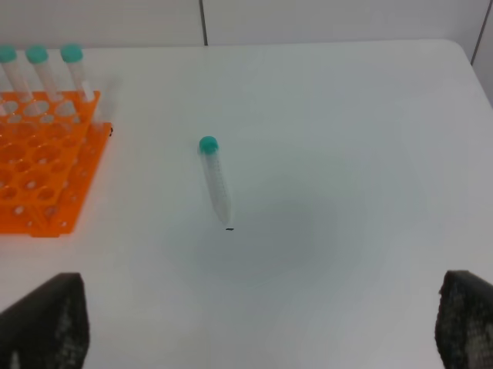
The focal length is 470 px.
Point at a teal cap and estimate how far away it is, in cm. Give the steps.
Position in the image: (71, 53)
Opposite edges: (61, 53), (82, 53)
Span in pixels = 82 - 61 = 21 px
Real span ≈ 2.1 cm
Distance from the camera = focal length * real span / span in pixels = 470 * 2.1 / 21 = 47.0 cm
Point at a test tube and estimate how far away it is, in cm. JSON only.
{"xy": [36, 54], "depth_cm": 49.4}
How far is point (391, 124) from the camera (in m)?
0.56
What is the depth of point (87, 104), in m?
0.52
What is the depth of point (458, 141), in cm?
54.4
